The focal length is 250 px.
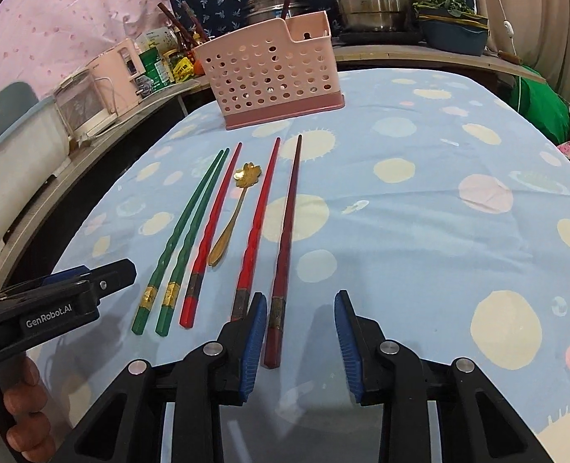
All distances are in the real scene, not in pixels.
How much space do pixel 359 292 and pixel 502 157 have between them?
0.654ft

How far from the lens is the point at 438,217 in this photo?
0.15 m

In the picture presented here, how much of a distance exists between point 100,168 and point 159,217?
54.1 centimetres

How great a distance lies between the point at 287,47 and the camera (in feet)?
0.87

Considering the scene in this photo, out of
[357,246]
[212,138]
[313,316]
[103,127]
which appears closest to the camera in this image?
[313,316]

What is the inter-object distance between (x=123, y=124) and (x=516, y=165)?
0.68 m

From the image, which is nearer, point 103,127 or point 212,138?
point 212,138

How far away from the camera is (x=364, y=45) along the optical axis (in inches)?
24.77

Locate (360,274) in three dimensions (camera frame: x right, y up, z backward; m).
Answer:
(0.043, -0.025, -0.140)

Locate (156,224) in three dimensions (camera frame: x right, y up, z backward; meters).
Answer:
(-0.132, 0.008, -0.240)

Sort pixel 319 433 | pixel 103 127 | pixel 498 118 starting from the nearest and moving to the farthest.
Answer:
pixel 319 433, pixel 498 118, pixel 103 127

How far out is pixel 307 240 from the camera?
170mm

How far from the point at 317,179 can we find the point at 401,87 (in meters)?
0.29

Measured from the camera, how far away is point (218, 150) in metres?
0.32

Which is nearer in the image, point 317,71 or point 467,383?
point 467,383

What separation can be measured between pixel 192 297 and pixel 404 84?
1.477 feet

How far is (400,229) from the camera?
0.15 meters

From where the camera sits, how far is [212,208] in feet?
0.75

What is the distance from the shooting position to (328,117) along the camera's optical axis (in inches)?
11.70

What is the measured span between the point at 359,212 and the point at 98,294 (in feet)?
0.60

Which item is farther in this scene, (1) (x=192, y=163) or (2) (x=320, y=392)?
(1) (x=192, y=163)

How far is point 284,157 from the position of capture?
0.839ft

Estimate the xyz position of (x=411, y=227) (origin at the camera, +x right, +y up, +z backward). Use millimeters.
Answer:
(81, 3, -151)
